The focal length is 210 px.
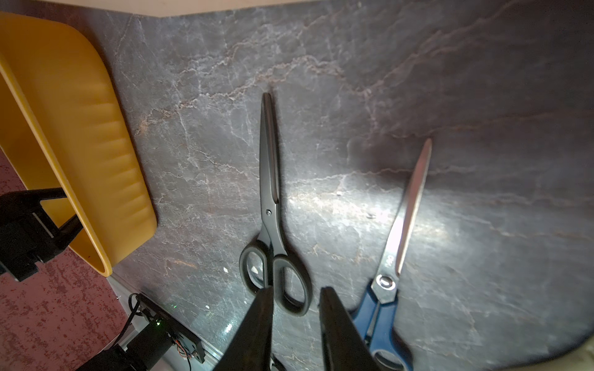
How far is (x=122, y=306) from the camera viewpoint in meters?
0.655

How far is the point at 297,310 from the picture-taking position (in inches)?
7.34

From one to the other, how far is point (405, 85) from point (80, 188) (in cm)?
25.5

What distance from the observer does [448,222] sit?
0.339 feet

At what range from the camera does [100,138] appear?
0.628 ft

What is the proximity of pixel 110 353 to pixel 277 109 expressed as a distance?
507 mm

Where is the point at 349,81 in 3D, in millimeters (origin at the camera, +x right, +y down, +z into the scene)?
(27, -45, 100)

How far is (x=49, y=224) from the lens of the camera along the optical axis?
0.209 m

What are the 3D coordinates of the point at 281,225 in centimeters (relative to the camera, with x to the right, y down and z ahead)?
(-0.9, 3.1, 15.8)

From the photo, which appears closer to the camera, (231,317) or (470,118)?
(470,118)

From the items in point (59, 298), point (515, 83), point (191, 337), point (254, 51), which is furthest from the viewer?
point (59, 298)

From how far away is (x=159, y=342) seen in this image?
39.9 cm

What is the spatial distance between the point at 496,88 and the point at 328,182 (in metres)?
0.081

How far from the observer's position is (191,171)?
191 millimetres

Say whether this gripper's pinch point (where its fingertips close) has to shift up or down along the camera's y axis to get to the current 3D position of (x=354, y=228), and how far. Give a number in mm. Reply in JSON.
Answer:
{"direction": "up", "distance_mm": 24}

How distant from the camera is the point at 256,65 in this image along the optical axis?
120mm

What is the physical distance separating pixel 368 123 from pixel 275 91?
0.055m

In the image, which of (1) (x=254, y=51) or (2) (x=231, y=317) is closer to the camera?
(1) (x=254, y=51)

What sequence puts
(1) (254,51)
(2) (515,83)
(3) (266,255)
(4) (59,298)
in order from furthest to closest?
(4) (59,298) > (3) (266,255) > (1) (254,51) > (2) (515,83)

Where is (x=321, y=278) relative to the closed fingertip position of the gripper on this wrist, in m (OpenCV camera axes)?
(0.022, 0.020, 0.069)

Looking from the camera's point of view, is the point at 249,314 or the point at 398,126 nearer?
the point at 249,314

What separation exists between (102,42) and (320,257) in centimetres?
25.0

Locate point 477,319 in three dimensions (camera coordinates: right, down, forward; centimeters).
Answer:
(10.3, 7.1, 11.6)

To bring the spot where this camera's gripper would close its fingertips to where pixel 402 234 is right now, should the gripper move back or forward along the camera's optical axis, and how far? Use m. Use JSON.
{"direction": "forward", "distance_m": 0.019}

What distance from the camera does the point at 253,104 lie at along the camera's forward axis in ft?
0.431

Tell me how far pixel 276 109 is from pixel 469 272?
13.3cm

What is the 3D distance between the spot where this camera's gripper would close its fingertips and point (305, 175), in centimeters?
6.7
